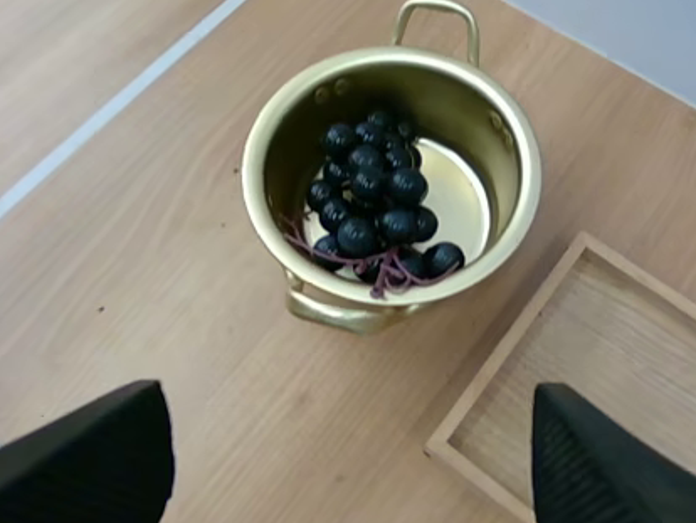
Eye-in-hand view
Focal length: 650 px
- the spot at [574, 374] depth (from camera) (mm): 368
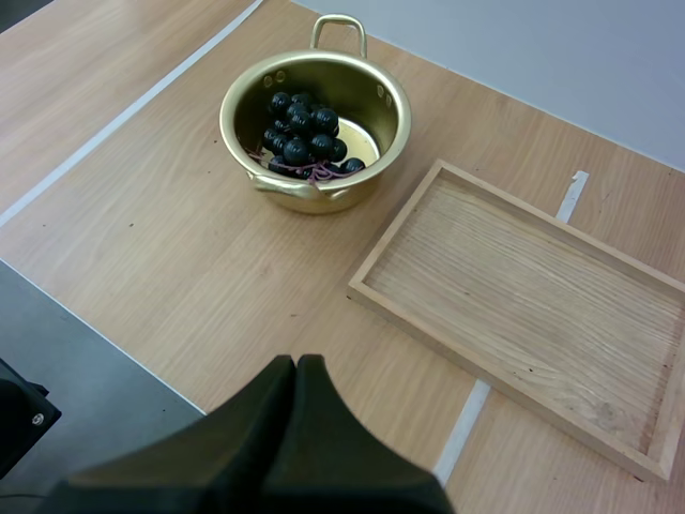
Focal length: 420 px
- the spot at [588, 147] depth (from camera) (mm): 441
